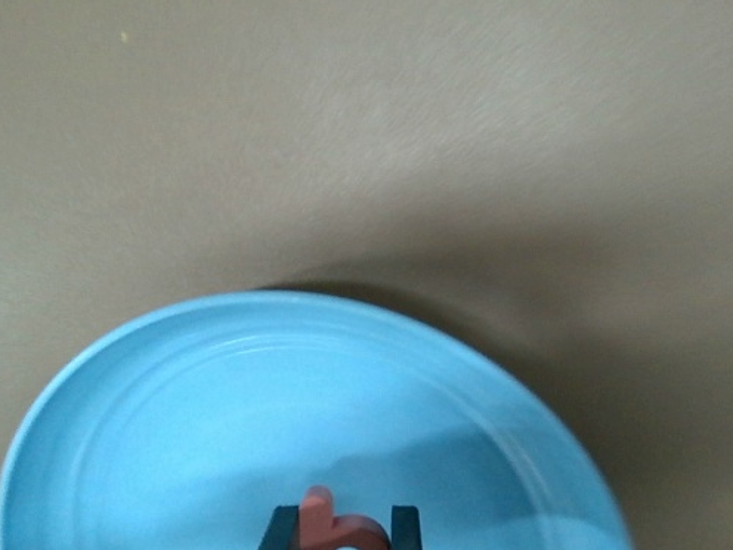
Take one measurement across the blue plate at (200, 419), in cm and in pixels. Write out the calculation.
Physical size: about 17.0 cm
Opposite edges: (5, 463), (595, 470)
Apparent size = sqrt((595 - 5)^2 + (470 - 463)^2) = 590 px
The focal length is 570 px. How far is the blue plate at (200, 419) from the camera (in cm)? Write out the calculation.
Depth = focal length * physical size / apparent size = 570 * 17.0 / 590 = 16.4 cm
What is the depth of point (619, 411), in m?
0.165
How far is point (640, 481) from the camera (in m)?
0.169
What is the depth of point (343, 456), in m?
0.177
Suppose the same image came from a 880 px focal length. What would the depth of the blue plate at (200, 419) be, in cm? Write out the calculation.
Depth = focal length * physical size / apparent size = 880 * 17.0 / 590 = 25.4 cm
